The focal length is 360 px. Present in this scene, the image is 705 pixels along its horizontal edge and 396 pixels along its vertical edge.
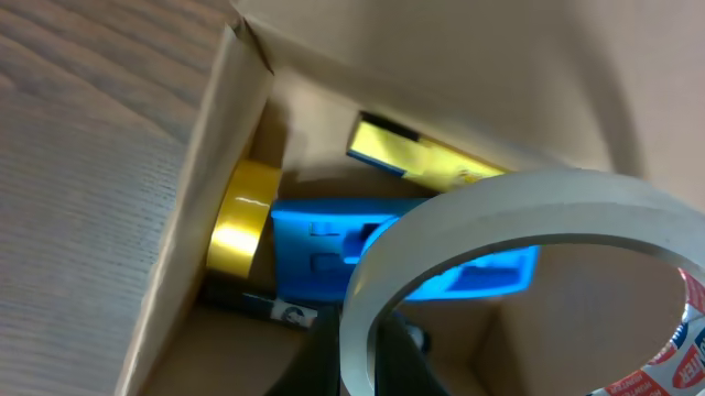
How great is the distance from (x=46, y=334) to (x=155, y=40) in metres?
0.17

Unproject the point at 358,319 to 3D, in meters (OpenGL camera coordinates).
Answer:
(0.001, -0.027, -0.079)

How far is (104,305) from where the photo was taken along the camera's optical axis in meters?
0.20

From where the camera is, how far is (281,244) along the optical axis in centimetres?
17.9

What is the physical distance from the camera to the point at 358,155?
0.18m

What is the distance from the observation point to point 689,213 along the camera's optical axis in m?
0.06

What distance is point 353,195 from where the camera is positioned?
20.2 centimetres

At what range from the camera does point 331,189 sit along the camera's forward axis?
0.655 ft

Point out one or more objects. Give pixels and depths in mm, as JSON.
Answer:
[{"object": "tape roll", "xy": [518, 198], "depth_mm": 62}]

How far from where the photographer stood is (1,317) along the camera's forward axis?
0.19m

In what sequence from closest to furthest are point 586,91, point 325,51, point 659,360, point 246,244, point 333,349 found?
point 333,349 → point 659,360 → point 246,244 → point 325,51 → point 586,91

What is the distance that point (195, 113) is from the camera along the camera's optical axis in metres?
0.18

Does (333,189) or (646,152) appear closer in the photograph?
(333,189)

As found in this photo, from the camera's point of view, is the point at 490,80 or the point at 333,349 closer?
the point at 333,349

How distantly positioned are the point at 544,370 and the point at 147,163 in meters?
0.23

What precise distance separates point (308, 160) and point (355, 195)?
1.28 inches

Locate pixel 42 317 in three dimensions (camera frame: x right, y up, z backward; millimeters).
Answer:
(-172, -65, -195)

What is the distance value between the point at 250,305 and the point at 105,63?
0.461ft
